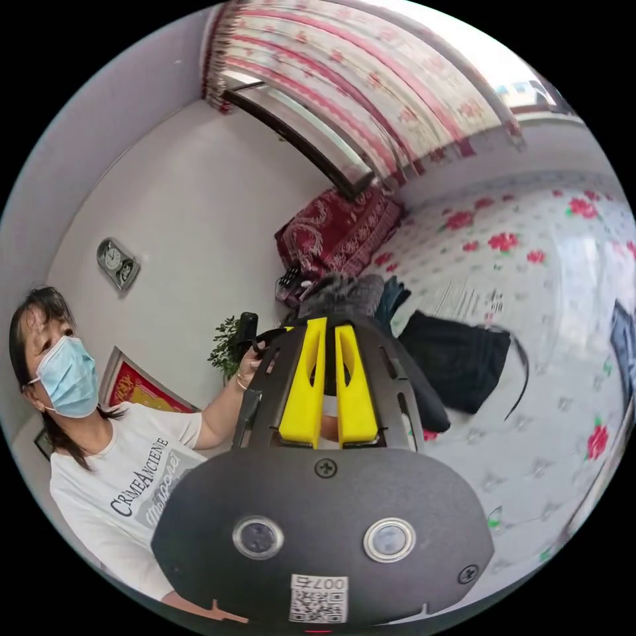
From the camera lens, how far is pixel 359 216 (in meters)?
1.52

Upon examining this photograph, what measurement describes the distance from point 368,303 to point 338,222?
1.18 m

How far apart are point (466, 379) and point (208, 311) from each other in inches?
82.18

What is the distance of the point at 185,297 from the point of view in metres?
1.61

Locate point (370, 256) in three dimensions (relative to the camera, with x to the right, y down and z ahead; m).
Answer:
(0.479, -0.614, 1.575)

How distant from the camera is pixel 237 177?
4.876ft

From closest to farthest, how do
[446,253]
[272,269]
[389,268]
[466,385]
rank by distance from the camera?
[466,385]
[446,253]
[389,268]
[272,269]

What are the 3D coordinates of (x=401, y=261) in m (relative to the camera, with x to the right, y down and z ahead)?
(0.595, -0.448, 1.192)

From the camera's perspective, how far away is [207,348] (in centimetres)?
180.7

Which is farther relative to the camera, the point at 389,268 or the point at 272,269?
the point at 272,269

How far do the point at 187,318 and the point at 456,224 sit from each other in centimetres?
249.8

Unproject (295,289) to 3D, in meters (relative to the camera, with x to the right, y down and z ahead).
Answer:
(-0.205, -0.317, 1.660)

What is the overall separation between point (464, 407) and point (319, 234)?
4.942ft

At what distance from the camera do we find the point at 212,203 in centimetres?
147.0

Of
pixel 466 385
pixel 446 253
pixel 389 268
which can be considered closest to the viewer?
pixel 466 385

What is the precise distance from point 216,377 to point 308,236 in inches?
69.10

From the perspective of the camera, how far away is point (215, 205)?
1.49 meters

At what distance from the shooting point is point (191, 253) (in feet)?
5.04

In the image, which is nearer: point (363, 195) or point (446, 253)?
point (446, 253)

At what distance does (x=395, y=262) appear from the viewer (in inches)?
49.46

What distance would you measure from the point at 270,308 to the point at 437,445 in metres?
1.90

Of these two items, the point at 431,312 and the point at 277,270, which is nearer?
the point at 431,312

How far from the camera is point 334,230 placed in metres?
1.49
